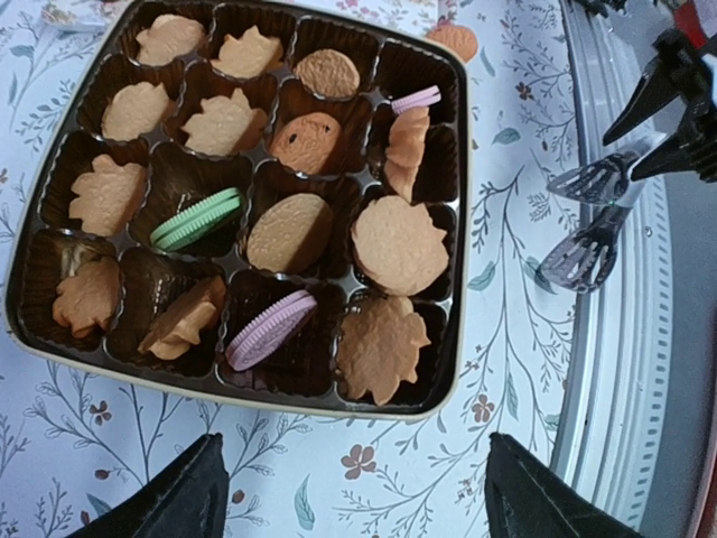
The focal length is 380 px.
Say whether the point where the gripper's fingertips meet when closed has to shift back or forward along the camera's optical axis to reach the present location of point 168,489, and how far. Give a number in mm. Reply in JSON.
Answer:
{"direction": "back", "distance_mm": 31}

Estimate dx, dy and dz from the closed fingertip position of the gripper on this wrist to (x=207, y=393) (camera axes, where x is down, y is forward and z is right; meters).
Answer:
(-0.008, 0.024, -0.050)

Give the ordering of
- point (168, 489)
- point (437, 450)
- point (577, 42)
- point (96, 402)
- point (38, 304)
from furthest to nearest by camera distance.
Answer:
point (577, 42) > point (437, 450) > point (96, 402) > point (38, 304) > point (168, 489)

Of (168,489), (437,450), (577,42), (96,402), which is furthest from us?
(577,42)

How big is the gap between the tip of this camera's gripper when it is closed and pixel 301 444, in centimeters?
9.2

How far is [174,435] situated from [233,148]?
138 mm

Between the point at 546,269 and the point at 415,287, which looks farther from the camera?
the point at 546,269

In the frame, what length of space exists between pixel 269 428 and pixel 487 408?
12.3 cm

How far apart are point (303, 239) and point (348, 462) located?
0.374 feet

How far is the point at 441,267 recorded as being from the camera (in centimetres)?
15.3

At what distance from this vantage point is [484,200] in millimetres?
229

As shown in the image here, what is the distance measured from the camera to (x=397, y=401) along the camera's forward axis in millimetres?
141

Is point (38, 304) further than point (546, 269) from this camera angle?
No

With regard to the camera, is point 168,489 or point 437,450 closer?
point 168,489

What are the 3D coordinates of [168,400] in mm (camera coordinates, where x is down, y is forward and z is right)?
(66, 160, -90)

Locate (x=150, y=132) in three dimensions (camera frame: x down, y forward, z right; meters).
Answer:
(-0.051, 0.128, -0.080)

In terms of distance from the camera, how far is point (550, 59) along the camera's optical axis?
0.938 ft

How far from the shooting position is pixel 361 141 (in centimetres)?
16.3

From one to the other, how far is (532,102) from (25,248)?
33.2cm

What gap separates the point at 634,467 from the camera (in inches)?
8.87

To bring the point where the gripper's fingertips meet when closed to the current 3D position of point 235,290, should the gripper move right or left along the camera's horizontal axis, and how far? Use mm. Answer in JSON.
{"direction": "left", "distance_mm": 43}

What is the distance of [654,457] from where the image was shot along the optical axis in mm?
233

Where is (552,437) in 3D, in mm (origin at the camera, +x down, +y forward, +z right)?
(114, 210, 129)

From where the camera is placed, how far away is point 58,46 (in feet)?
0.569

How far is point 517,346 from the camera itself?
21.5cm

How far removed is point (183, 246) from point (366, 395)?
91 millimetres

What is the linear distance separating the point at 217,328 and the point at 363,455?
0.101m
